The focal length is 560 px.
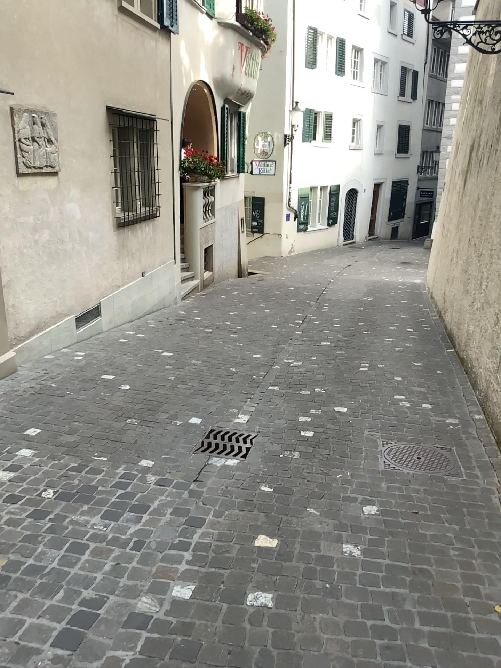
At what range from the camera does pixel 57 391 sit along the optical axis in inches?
184

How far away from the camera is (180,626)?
6.91 ft

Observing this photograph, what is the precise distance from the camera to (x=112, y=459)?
138 inches

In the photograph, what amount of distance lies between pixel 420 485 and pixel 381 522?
0.56m

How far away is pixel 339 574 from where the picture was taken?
8.03ft

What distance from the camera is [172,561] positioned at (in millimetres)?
2521

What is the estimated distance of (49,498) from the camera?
298 cm

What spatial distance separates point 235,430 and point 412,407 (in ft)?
5.18

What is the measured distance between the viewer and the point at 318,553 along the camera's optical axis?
2.61m

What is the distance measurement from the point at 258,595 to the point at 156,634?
1.48 ft

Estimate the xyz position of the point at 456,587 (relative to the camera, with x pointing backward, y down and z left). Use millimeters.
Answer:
(-2379, 1116, -887)

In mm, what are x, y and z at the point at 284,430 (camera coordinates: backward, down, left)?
(-4160, 778, -262)

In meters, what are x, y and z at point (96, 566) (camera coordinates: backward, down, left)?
(-2.44, 1.05, 0.67)

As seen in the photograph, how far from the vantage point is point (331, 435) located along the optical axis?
4082 mm

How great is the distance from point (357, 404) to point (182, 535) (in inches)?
92.9

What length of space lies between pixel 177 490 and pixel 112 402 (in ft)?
5.12

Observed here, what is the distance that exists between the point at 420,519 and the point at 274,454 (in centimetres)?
110

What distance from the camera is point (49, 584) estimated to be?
2301 millimetres
